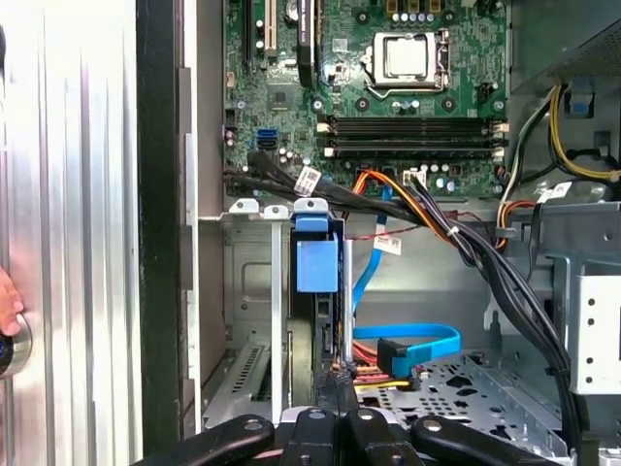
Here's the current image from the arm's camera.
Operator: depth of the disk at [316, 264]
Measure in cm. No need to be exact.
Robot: 20 cm
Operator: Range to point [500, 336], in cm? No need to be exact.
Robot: 35 cm
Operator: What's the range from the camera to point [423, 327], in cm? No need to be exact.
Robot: 24 cm
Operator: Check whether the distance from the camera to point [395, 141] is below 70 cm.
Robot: yes
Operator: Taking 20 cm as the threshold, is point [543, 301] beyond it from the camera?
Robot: yes
